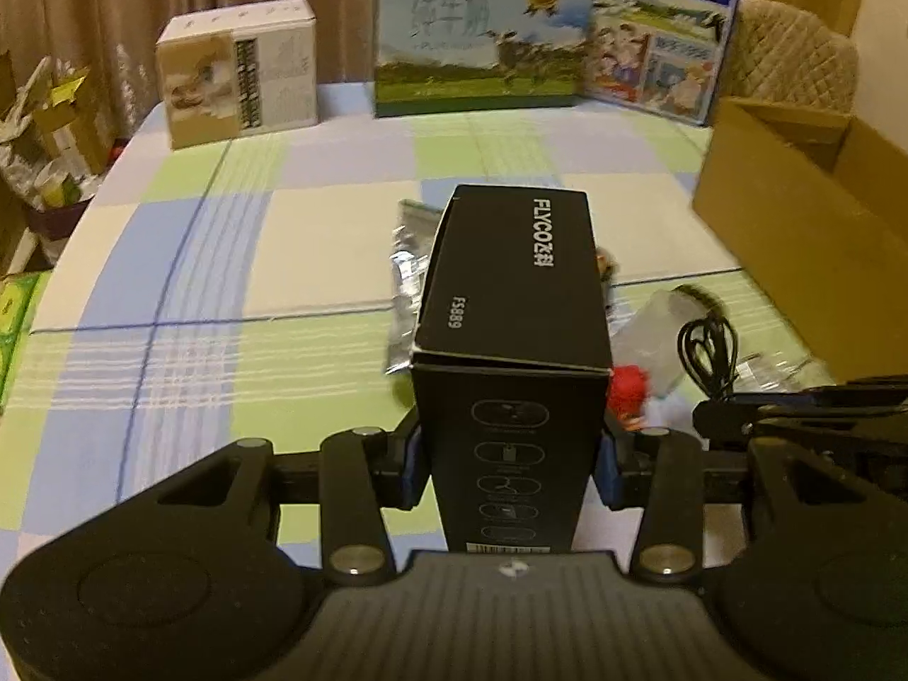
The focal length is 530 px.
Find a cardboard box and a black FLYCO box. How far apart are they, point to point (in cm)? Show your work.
Cardboard box: pixel (889, 276), depth ≈ 29.5 cm
Black FLYCO box: pixel (512, 362), depth ≈ 10.4 cm
Difference across the image ≈ 25.9 cm
Depth difference = 29.5 - 10.4 = 19.1 cm
Distance = sqrt(difference across the image^2 + depth difference^2) = sqrt(25.9^2 + 19.1^2) = 32.2 cm
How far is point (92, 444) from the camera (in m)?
0.242
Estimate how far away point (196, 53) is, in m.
0.456
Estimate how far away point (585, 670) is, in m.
0.043
